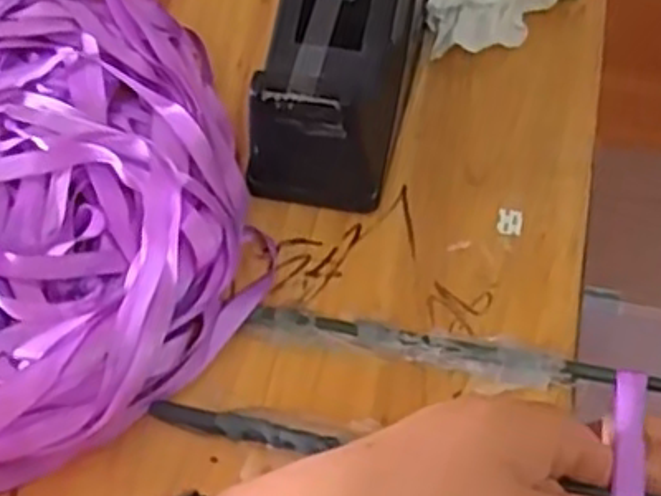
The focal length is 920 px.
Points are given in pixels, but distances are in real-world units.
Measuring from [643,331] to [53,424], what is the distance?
664mm

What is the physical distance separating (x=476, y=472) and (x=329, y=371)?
109 mm

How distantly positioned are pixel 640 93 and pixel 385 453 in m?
1.062

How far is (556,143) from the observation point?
420 mm

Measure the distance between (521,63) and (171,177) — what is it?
17.8 centimetres

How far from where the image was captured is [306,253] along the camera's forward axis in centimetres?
39.9

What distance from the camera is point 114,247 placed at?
389 mm

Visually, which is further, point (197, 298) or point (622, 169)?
point (622, 169)

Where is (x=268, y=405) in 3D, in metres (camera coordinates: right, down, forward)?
(-0.024, 0.062, 0.366)

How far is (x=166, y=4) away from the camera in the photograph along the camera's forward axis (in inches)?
18.95

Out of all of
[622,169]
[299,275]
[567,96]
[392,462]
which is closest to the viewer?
[392,462]

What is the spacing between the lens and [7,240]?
1.293 ft

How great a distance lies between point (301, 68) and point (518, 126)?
0.378ft

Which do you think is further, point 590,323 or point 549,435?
point 590,323

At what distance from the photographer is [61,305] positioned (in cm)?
37.0

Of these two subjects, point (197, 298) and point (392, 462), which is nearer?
point (392, 462)

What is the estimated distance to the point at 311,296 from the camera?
38.8 cm

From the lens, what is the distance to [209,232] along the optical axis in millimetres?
374

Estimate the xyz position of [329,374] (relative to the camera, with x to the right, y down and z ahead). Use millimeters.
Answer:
(0, 50, 368)

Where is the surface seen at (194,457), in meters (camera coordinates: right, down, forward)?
(-0.052, 0.080, 0.355)

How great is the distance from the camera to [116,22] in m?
0.449

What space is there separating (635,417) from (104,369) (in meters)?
0.199

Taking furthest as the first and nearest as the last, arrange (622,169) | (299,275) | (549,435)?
(622,169)
(299,275)
(549,435)
